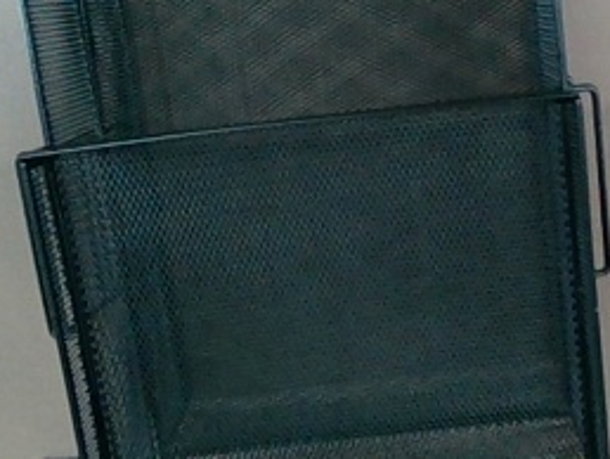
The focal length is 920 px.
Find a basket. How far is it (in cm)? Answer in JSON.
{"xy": [308, 192], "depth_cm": 55.3}
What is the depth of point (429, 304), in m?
0.566
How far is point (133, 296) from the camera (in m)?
0.512
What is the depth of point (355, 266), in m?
0.561
